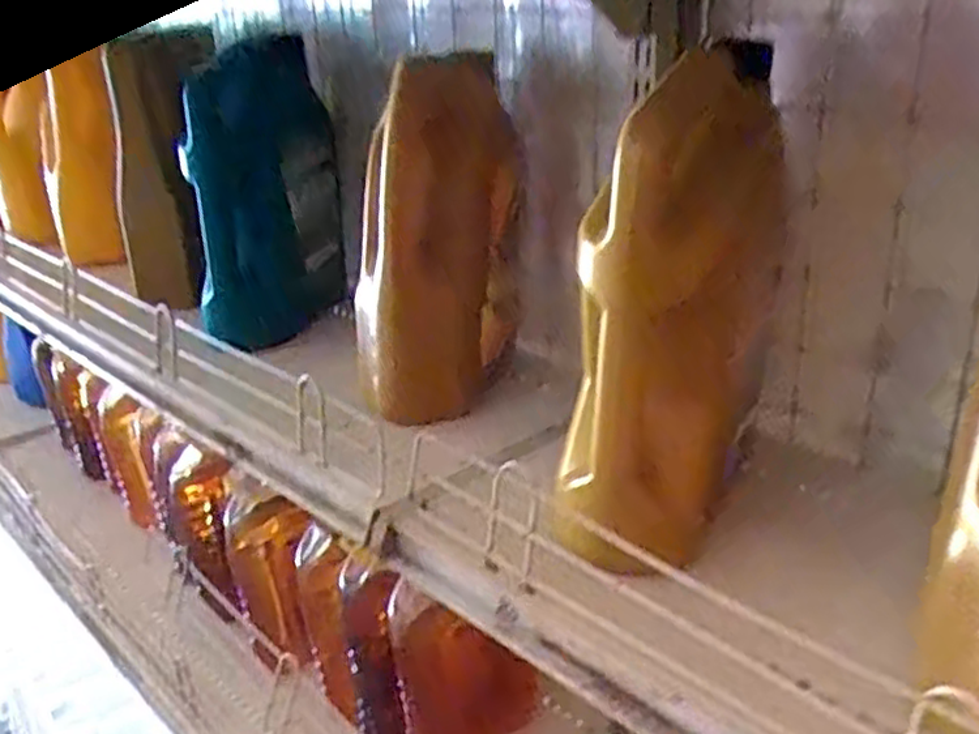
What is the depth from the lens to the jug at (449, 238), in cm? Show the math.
Edges: (449, 53), (435, 423)
True size parallel to the image plane ≈ 32.4 cm
Size in the image = √((449 - 435)² + (423 - 53)²) = 370 px
Focal length ≈ 890 px
Depth = focal length · true size / size in the image = 890 · 32.4 / 370 = 77.9 cm
